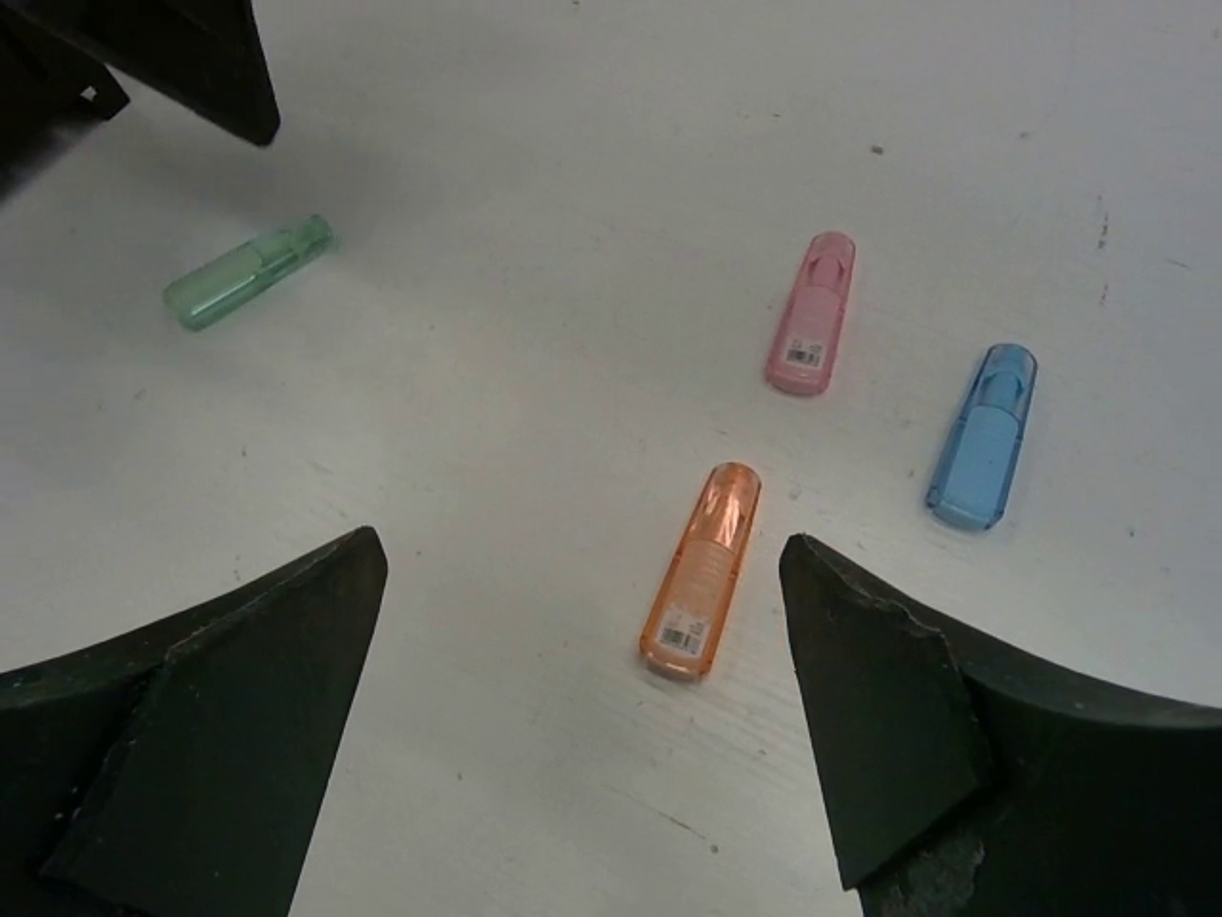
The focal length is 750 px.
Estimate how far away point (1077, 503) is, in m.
0.29
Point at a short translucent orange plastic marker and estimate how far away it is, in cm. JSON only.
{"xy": [680, 635], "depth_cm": 26.3}
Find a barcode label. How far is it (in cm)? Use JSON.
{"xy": [804, 352], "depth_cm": 31.0}
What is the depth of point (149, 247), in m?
0.39
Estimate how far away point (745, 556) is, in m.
0.29
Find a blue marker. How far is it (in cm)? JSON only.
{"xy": [969, 491], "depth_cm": 27.8}
